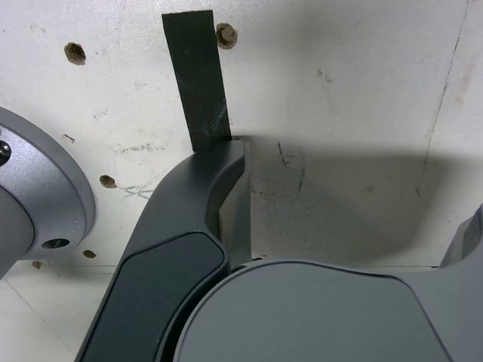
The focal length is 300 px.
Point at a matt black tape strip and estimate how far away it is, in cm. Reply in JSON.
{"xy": [198, 79], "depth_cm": 11.9}
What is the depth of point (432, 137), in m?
0.13
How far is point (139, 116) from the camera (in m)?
0.13
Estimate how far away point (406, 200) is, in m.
0.15
